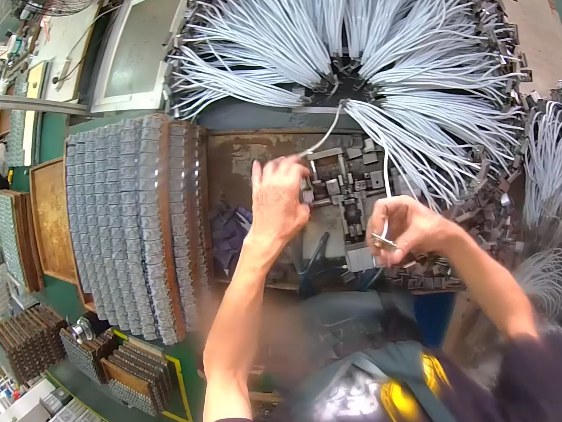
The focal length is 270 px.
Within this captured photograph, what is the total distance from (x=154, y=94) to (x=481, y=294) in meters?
0.91

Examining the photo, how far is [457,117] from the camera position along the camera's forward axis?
0.43 meters

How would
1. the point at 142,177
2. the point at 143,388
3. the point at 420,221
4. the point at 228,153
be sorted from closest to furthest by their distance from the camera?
the point at 420,221 → the point at 142,177 → the point at 228,153 → the point at 143,388

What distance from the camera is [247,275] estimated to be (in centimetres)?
35.8

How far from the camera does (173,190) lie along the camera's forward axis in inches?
21.11

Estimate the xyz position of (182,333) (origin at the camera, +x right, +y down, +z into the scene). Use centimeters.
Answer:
(-23.5, 28.2, 55.1)

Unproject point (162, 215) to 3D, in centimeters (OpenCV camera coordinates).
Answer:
(-23.6, 0.9, 49.6)

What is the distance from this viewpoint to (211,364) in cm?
33.0

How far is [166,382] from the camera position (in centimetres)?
169.2

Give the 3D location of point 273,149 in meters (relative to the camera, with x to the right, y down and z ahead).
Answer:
(-0.019, -0.147, 0.638)

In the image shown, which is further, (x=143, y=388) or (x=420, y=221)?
(x=143, y=388)

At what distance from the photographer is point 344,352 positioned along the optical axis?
0.35 meters

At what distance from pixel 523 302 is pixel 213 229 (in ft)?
2.23

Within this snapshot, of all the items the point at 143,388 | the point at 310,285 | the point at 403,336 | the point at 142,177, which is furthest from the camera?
the point at 143,388

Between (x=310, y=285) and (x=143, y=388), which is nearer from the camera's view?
(x=310, y=285)

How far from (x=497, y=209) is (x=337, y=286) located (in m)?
0.46

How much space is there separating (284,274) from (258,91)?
17.30 inches

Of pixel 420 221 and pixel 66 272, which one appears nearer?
pixel 420 221

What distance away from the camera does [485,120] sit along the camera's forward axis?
412mm

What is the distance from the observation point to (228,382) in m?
0.30

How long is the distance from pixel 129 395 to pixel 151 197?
6.991 feet

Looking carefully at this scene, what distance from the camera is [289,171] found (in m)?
0.40

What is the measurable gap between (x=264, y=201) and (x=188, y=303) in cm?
35.5
